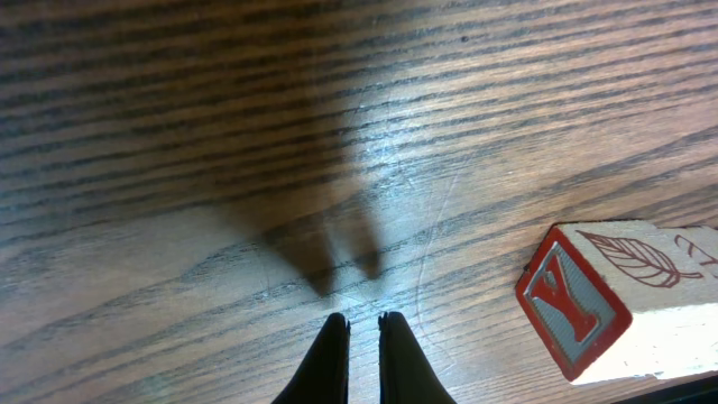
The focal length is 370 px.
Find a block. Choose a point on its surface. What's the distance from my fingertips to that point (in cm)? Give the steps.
Where the fingertips would meet: pixel (356, 331), depth: about 9.5 cm
Block: pixel (617, 295), depth: about 7.9 cm
Ahead = object depth - fingertip depth = 7.9 - 9.5 = -1.6 cm
Right of the fingertips: about 5.8 cm
Down from the fingertips: about -1.3 cm
Distance = sqrt(ahead^2 + right^2 + down^2) = sqrt((-1.6)^2 + 5.8^2 + (-1.3)^2) = 6.2 cm
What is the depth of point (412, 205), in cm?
8.3
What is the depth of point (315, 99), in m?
0.063
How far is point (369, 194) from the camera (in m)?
0.078
